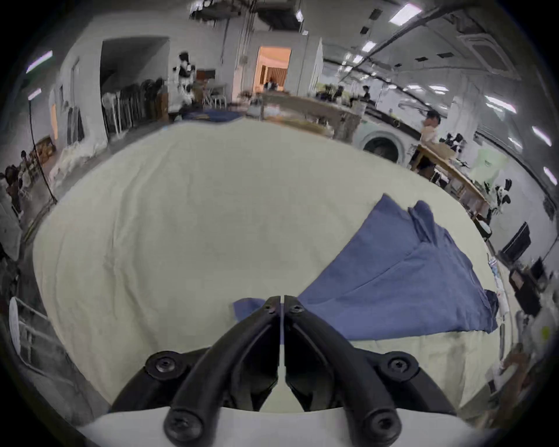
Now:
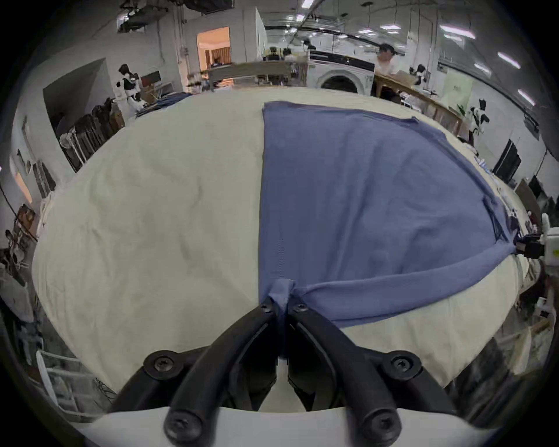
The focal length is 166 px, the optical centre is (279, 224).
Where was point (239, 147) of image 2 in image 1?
[302, 255]
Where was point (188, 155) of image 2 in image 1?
[248, 244]
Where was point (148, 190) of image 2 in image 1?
[203, 280]
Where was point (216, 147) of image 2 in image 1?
[278, 246]
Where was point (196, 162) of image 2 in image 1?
[259, 263]
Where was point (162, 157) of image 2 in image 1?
[216, 227]
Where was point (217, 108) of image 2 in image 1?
[273, 159]
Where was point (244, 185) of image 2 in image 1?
hidden
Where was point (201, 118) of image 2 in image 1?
[258, 173]
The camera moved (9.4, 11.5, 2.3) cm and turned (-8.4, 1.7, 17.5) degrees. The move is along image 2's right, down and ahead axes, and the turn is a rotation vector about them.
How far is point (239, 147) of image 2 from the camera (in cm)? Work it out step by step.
Match in image 1: (302, 255)
Lens distortion: too large to triangulate
Depth by eye ≈ 22.5 cm
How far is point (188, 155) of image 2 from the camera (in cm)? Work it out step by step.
Match in image 1: (248, 244)
Lens distortion: too large to triangulate
Depth by eye ≈ 21.8 cm
